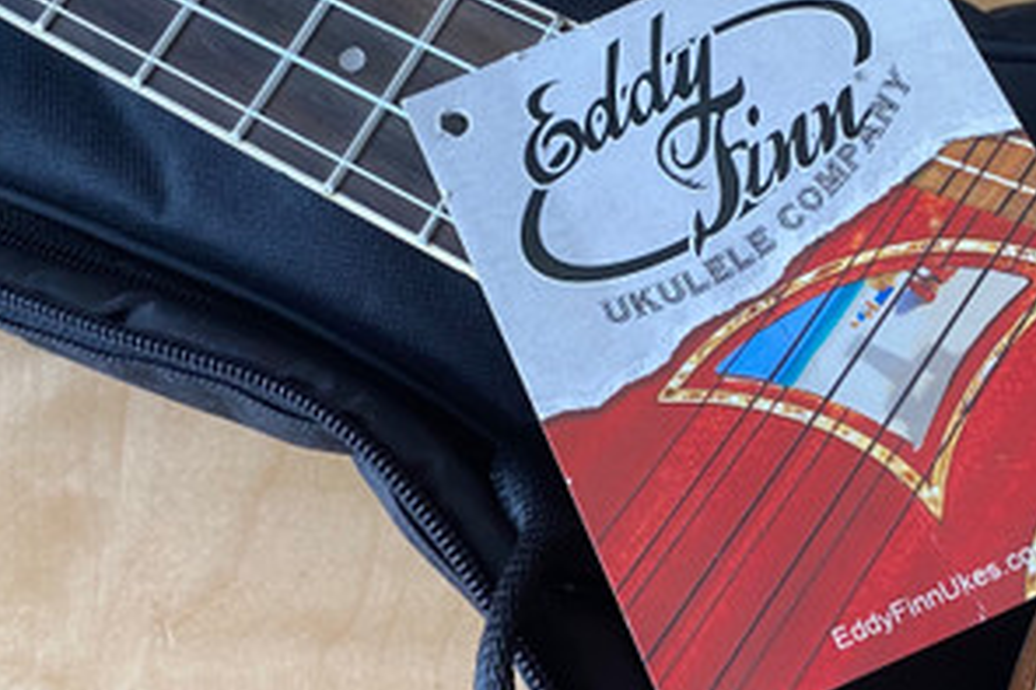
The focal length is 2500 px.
camera depth of the hang tag: 36.9 cm.
